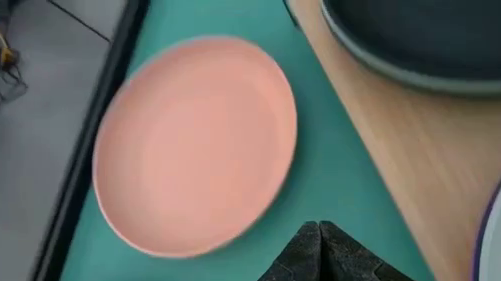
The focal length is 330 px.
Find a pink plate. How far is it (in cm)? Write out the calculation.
Location: (197, 136)
Edge pixels: (103, 211), (287, 84)
Span in pixels = sqrt((287 - 103)^2 + (211 - 84)^2) = 224 px
True span: about 19.1 cm
Distance = focal length * true span / span in pixels = 330 * 19.1 / 224 = 28.1 cm
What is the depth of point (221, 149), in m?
0.28
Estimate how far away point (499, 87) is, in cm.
15.1
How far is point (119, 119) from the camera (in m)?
0.30
